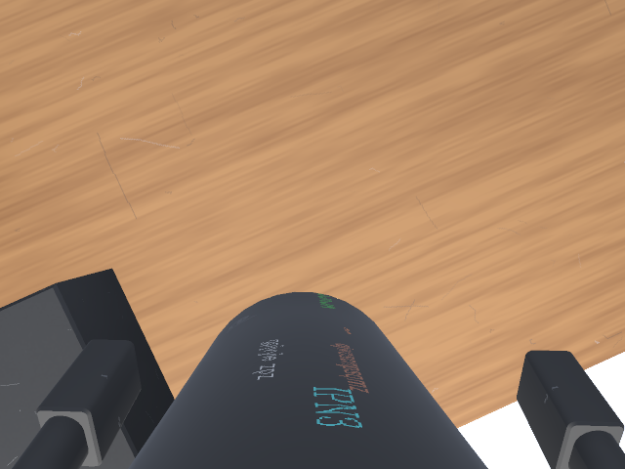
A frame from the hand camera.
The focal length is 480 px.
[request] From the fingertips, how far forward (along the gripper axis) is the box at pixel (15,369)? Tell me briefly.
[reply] Approx. 8mm.
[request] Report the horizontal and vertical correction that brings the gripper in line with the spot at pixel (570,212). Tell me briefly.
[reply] About 83mm right and 12mm up.
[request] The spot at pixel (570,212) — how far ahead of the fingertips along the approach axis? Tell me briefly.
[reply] Approximately 71mm.
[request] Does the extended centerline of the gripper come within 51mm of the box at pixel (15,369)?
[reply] no
